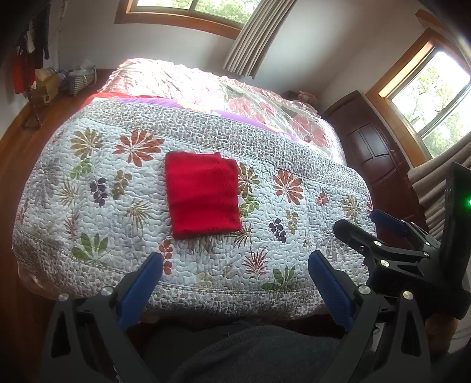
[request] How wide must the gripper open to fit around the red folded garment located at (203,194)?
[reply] 230 mm
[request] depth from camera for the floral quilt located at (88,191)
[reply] 413 mm
